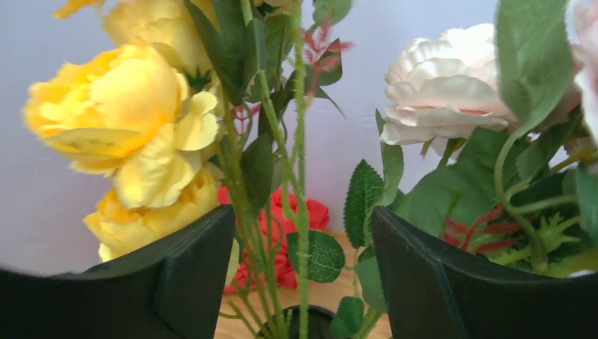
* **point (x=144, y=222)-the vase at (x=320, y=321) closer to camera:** Point (x=144, y=222)
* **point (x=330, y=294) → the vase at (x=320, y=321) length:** 25.1 centimetres
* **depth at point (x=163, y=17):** 12.0 centimetres
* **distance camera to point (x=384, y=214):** 13.2 centimetres
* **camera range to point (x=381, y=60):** 40.1 centimetres
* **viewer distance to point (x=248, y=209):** 17.1 centimetres
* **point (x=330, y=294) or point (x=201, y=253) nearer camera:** Point (x=201, y=253)
